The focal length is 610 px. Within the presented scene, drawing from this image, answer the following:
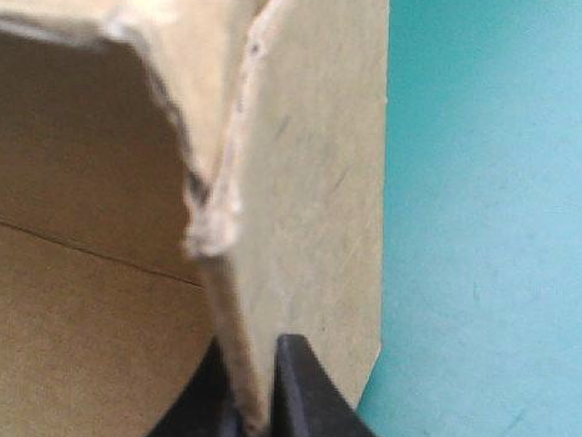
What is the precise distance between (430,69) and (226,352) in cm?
27.5

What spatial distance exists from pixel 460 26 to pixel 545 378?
0.192m

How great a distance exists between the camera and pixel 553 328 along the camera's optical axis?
0.886ft

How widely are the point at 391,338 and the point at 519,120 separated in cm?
12.9

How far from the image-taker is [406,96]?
13.13 inches

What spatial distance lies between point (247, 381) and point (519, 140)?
251mm

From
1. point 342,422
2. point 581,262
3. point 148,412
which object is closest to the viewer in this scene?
point 342,422

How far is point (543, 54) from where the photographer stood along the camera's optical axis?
0.330m

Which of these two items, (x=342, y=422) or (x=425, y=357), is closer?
(x=342, y=422)

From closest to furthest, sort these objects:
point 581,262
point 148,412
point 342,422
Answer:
point 342,422, point 148,412, point 581,262

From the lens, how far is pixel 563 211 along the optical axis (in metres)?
0.292

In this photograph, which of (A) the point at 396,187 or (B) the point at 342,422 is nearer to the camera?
(B) the point at 342,422

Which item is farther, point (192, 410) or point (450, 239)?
point (450, 239)

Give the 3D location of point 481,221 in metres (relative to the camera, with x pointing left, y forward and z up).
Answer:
(-0.089, 0.296, -0.001)

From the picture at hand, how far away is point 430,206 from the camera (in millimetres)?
304

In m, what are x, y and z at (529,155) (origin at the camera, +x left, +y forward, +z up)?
(-0.115, 0.307, 0.030)

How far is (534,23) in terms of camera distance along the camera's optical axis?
340 millimetres

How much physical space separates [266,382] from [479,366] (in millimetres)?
188

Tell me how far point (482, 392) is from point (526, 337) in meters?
0.030

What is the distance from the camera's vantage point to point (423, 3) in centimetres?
35.9

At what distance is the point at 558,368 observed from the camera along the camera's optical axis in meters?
0.263

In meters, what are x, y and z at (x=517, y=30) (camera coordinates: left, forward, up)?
(-0.121, 0.340, 0.100)

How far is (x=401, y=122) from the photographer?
0.327 metres
